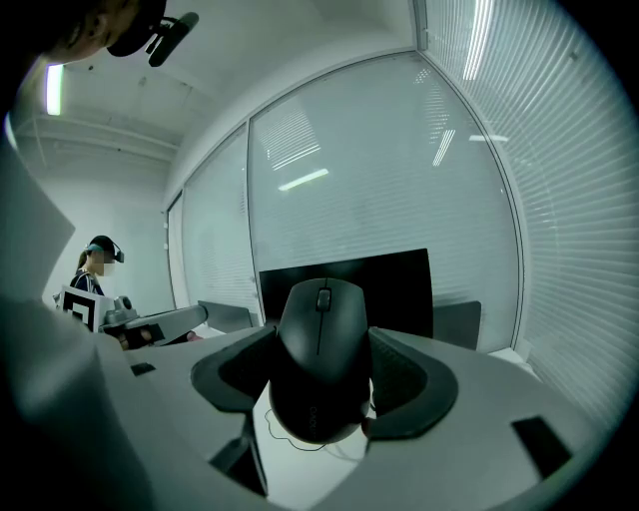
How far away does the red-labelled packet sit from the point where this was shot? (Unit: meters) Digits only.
Not in the image
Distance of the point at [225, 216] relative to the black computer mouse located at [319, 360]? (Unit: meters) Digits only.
1.185
